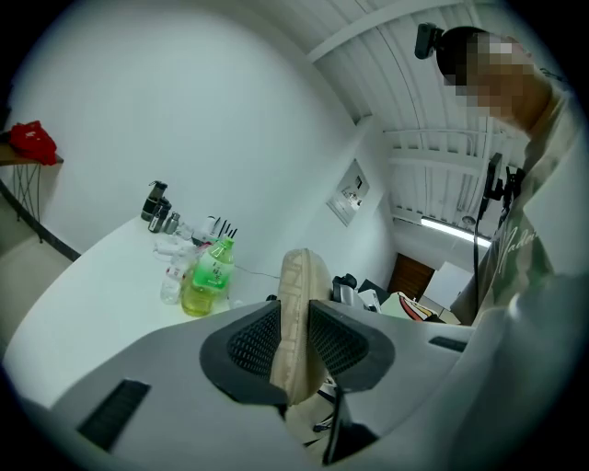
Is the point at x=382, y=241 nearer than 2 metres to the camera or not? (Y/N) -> N
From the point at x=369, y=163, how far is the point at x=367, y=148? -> approximately 171 millimetres
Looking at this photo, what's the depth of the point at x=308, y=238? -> approximately 1280 millimetres
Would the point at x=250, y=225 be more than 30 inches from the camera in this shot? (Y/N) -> Y
